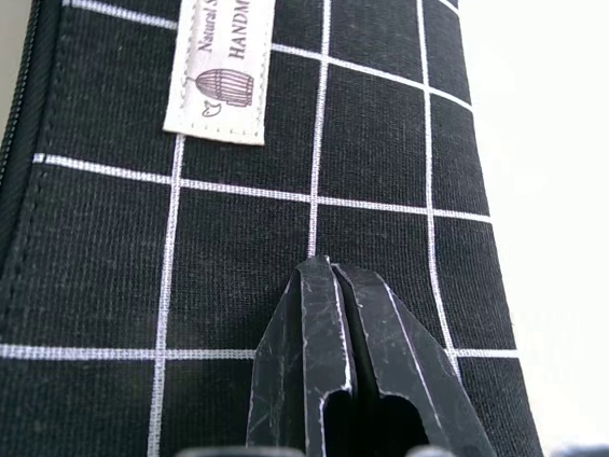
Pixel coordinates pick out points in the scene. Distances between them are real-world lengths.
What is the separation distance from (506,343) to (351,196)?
2.35 inches

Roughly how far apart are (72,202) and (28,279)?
1.7 cm

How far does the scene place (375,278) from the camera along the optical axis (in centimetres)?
8.2

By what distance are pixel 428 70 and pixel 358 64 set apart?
27 mm

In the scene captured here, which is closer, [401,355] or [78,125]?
[401,355]

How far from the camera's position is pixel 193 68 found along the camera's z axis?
3.90 inches

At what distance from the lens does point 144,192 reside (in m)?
0.091

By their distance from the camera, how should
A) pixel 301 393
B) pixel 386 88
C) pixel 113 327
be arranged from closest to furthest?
pixel 301 393
pixel 113 327
pixel 386 88

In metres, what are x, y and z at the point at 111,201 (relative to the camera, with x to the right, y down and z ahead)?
(-0.041, -0.006, 0.088)

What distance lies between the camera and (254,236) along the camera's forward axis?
9.9cm

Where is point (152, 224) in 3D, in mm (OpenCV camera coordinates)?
(-32, -1, 90)

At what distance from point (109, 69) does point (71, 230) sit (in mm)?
38

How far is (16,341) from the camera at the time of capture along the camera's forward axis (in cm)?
7.5

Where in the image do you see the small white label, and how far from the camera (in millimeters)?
[223,47], 102 millimeters

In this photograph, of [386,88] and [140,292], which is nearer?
[140,292]

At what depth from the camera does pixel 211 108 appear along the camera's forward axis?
10.0 cm

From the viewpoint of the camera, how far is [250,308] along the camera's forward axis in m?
0.093

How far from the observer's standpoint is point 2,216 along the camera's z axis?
80 millimetres
